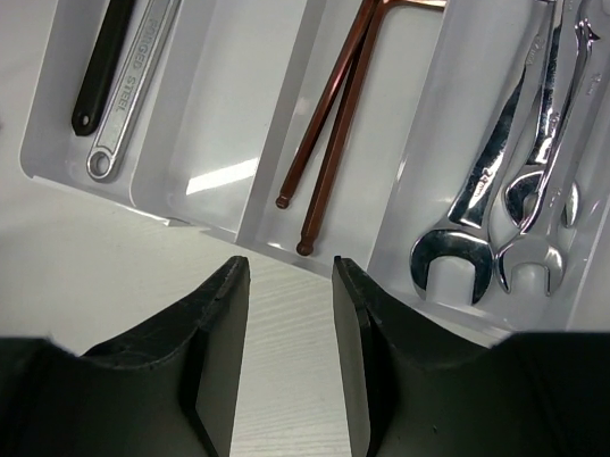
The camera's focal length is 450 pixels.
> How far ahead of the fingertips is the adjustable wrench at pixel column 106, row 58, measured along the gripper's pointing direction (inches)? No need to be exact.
9 in
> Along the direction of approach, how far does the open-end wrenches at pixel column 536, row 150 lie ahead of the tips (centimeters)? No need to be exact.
10 cm
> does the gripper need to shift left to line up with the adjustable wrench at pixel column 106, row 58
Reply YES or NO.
YES
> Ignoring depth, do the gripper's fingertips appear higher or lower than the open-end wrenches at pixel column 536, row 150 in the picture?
lower
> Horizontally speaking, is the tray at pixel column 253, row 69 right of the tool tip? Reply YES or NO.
NO
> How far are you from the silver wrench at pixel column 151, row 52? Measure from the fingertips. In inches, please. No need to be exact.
10 in
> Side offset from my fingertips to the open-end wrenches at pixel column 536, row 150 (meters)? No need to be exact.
0.14 m to the right
